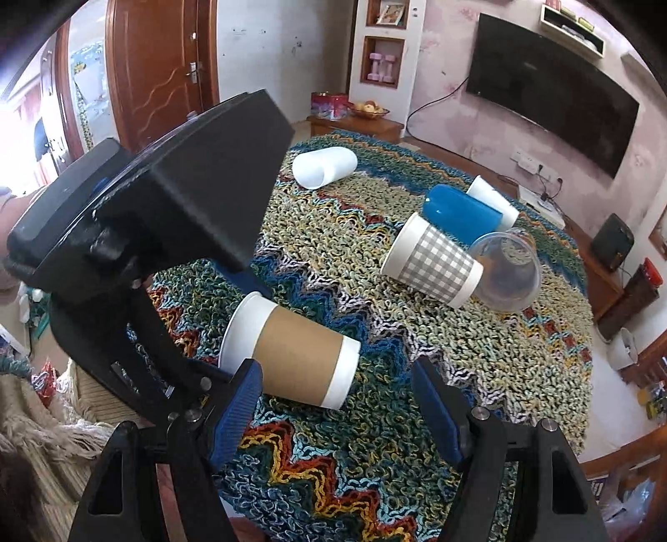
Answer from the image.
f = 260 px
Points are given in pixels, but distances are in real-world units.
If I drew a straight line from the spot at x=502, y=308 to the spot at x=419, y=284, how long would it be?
about 115 mm
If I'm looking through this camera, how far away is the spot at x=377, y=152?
about 506 mm
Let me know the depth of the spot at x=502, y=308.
about 252 mm
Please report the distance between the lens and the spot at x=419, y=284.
about 237 mm
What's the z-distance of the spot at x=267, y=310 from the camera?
about 164 mm
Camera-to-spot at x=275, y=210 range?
about 344 mm
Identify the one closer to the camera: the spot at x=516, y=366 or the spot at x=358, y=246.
the spot at x=516, y=366
